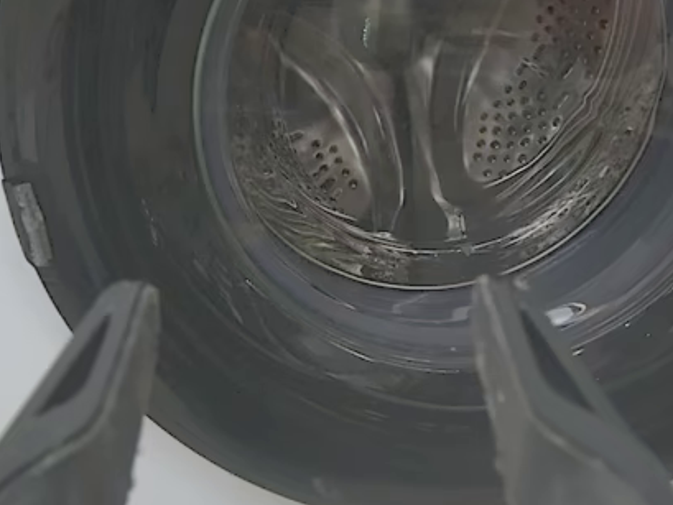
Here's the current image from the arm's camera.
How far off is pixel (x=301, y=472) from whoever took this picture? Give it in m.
0.501
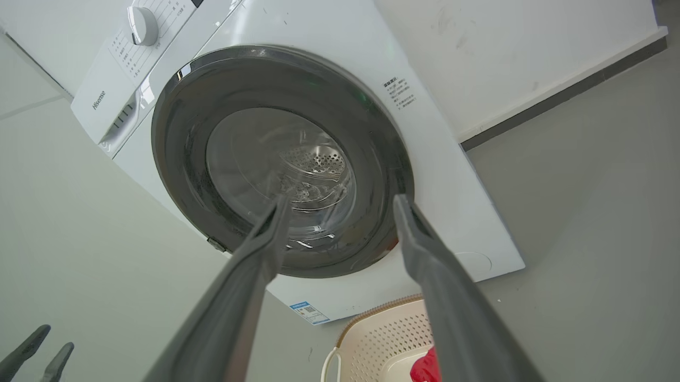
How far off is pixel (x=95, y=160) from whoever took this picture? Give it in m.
1.128
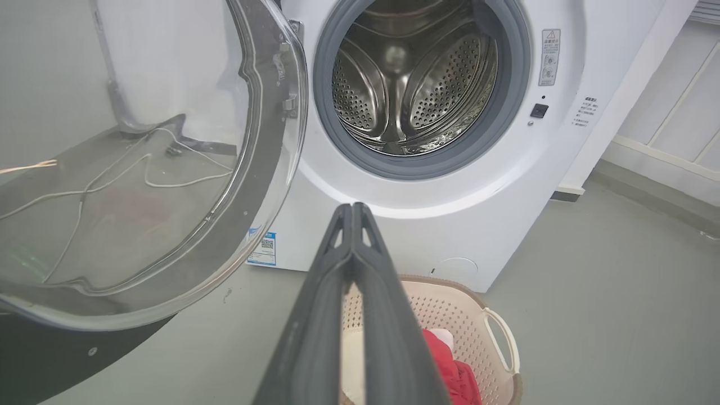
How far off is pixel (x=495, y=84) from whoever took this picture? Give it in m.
0.465
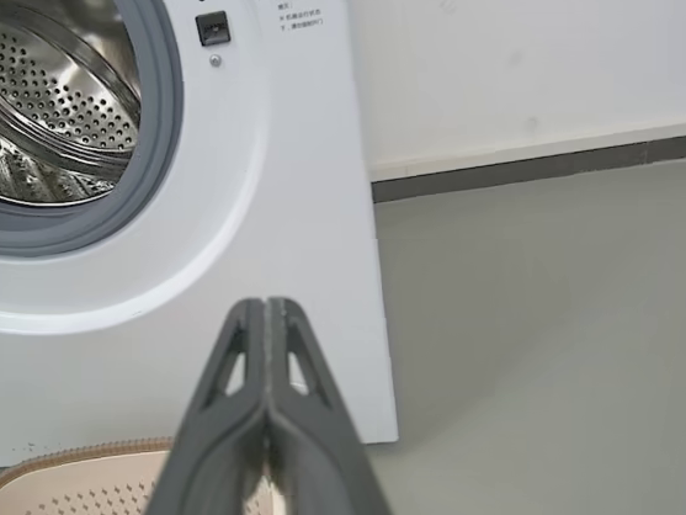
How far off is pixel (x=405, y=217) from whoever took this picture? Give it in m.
1.124
